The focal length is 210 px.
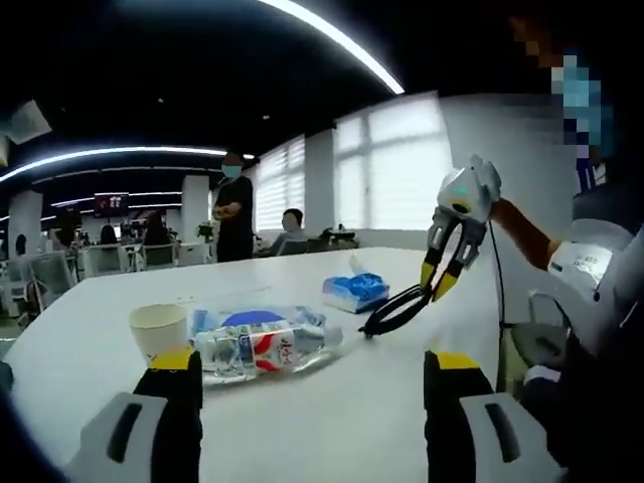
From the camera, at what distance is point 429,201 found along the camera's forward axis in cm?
205.9

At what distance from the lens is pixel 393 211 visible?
2.37 meters

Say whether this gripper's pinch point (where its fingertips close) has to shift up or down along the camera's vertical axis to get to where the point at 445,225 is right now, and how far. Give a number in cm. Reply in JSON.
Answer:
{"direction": "up", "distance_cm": 9.1}

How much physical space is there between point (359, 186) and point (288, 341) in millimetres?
2724

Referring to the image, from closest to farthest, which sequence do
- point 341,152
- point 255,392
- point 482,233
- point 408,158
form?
1. point 255,392
2. point 482,233
3. point 408,158
4. point 341,152

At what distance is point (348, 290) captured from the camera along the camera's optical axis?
454 mm

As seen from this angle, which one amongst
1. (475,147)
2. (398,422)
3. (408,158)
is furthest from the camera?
(408,158)

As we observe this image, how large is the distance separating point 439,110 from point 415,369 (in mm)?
2754

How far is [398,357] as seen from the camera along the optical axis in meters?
0.27

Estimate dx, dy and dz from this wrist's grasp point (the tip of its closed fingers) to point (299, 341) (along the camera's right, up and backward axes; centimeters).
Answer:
(-2.0, -5.2, -11.1)

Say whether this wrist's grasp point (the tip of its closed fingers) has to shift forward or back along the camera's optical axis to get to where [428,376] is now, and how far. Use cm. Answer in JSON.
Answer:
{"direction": "back", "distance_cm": 5.0}

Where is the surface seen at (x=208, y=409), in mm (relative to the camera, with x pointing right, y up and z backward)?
(-116, -164, -159)

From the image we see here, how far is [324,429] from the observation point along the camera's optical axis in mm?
146

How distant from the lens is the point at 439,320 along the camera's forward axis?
379 mm

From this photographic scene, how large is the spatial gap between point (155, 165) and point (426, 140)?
466.5cm

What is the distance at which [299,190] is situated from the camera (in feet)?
11.46

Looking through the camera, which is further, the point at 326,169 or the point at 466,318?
the point at 326,169

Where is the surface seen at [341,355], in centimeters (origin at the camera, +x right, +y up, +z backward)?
(3.5, -15.1, -29.2)

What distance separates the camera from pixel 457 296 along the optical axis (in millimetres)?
527

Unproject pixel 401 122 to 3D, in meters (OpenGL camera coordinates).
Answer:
(1.054, 1.665, -2.155)

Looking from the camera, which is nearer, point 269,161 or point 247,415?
point 247,415

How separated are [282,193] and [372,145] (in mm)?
1942

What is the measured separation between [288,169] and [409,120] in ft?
7.62

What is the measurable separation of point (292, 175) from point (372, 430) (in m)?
3.85

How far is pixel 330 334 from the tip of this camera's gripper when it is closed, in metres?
0.15

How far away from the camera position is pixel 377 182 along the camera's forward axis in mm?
2496

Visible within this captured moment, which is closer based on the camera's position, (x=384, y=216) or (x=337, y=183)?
(x=384, y=216)
